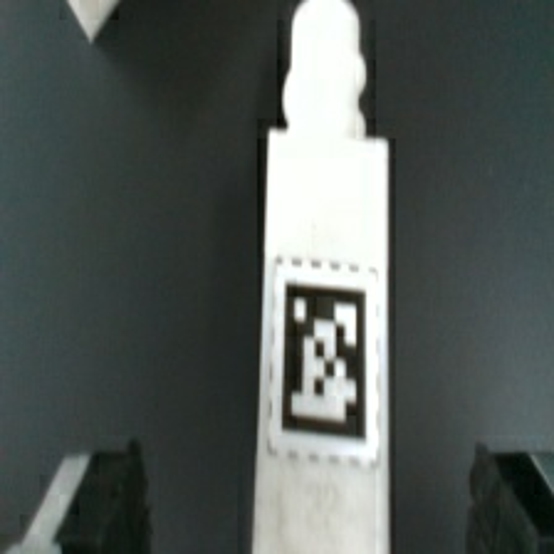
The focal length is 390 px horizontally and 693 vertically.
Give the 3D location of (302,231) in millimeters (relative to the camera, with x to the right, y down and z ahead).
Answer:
(6, -6, 97)

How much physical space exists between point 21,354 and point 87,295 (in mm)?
22

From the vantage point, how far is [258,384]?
12.2cm

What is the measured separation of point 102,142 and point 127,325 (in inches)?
1.43

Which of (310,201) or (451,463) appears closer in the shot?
(310,201)

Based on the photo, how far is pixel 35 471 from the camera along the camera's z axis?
118 millimetres

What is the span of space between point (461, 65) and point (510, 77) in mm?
17

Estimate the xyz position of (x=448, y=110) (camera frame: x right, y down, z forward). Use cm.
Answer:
(5.8, -3.1, 13.4)

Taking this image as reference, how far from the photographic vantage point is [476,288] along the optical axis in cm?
12.7

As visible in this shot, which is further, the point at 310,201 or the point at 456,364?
the point at 456,364

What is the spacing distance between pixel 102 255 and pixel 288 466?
0.246 feet

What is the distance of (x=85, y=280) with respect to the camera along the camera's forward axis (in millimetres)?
126

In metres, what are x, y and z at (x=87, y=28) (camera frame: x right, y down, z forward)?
(-0.066, -0.047, 0.133)

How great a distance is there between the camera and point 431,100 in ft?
0.442

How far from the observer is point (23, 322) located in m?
0.124

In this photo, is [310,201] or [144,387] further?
[144,387]

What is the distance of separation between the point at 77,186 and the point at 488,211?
136 millimetres

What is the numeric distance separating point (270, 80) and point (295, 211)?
0.047 m

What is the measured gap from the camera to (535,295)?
0.418ft

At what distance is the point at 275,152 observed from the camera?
0.100 m

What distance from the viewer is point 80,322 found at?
124 millimetres
